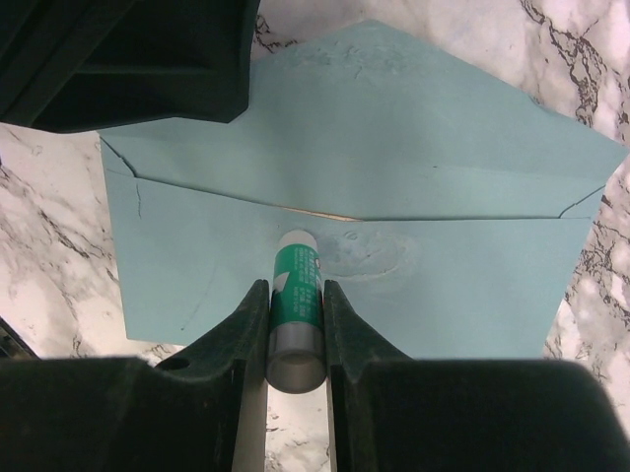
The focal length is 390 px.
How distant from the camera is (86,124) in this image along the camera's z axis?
9.9 centimetres

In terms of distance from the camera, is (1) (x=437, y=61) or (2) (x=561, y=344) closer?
(1) (x=437, y=61)

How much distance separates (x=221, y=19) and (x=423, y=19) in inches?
3.36

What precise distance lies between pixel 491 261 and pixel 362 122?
0.089 m

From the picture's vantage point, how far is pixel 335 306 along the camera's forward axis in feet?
0.363

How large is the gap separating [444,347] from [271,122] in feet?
0.465

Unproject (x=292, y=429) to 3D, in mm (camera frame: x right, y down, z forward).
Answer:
(-14, 116, 230)

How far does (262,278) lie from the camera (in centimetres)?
19.2

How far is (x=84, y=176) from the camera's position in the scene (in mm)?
178

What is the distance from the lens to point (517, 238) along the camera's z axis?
6.90 inches

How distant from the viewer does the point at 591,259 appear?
177 mm

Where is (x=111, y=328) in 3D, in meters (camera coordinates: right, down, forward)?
(-0.112, 0.051, 0.211)

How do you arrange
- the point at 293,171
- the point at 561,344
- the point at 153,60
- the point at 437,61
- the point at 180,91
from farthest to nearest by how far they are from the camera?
the point at 561,344, the point at 293,171, the point at 437,61, the point at 180,91, the point at 153,60

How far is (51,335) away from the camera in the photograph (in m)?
0.216

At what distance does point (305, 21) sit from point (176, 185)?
89 millimetres

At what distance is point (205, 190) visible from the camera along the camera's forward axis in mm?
177

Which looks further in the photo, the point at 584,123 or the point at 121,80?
the point at 584,123

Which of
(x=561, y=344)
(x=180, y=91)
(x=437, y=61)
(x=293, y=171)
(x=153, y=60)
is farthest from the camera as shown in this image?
(x=561, y=344)

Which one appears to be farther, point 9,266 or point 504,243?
point 9,266

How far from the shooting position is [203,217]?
18.2 cm

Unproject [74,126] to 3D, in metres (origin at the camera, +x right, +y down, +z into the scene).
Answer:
(-0.060, -0.027, 0.096)

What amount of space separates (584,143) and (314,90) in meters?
0.114

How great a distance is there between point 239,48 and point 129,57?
0.103 feet
